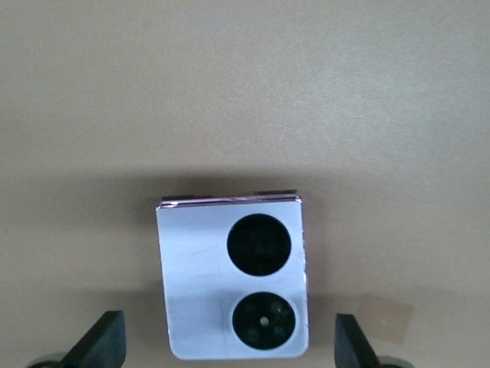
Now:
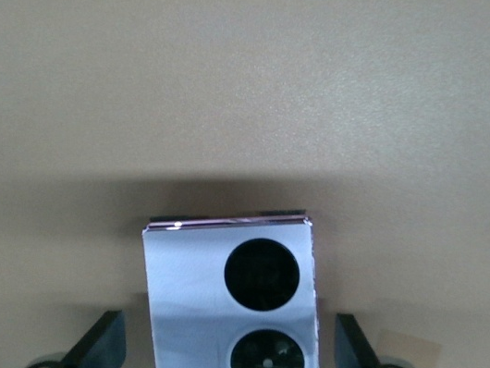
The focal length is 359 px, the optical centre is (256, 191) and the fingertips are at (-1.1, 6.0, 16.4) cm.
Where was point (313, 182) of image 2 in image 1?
[304, 166]
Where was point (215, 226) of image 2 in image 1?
[219, 203]
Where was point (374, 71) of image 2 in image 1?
[356, 70]
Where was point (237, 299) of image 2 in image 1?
[238, 266]
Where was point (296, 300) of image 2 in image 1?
[288, 266]
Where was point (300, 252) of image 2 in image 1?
[291, 226]
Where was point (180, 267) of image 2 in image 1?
[189, 239]
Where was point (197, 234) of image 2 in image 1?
[203, 210]
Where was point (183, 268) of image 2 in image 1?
[191, 240]
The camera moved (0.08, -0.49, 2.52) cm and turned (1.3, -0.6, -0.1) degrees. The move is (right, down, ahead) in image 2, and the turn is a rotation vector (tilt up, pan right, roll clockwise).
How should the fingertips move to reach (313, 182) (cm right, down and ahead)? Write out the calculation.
Same point in image 1: (304, 166)
Lens distortion: small
Without the rotation = (304, 166) rotated by (-1.3, 0.6, 0.1) degrees = (308, 174)
Shift in y = 174 - 182 = -8 px, too small to triangulate
Depth ≈ 16.5 cm
Right of the camera = (x - centre x) · depth / focal length = (313 - 256) · 16.5 / 359 = 2.6 cm
Down from the camera = (y - centre y) · depth / focal length = (182 - 191) · 16.5 / 359 = -0.4 cm
From the fingertips = (right, down, depth) - fingertips = (2.6, -0.4, 16.5) - (-1.1, 6.0, 16.4) = (3.7, -6.4, 0.1) cm
If I closed now, would that point be between the fingertips? no
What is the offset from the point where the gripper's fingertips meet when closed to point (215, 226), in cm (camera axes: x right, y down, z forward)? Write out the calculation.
Same point in image 1: (219, 203)
Lens distortion: small
Without the rotation = (219, 203) rotated by (-1.3, 0.6, 0.1) degrees = (223, 211)
Shift in y = 211 - 226 = -15 px
Pixels from centre = 211 - 191 = 20 px
Depth = (focal length · move down - pixels from centre · move ahead) / shift = (359 · (-0.49) - 20 · 2.52) / (-15) = (-175.91 - 50.4) / (-15) = -226.31 / (-15) = 15.1 cm
Right of the camera = (x - centre x) · depth / focal length = (215 - 256) · 15.1 / 359 = -1.7 cm
Down from the camera = (y - centre y) · depth / focal length = (226 - 191) · 15.1 / 359 = 1.5 cm
From the fingertips = (right, down, depth) - fingertips = (-1.7, 1.5, 15.1) - (-1.1, 6.0, 16.4) = (-0.6, -4.5, -1.3) cm
If I closed now, would that point be between the fingertips? no
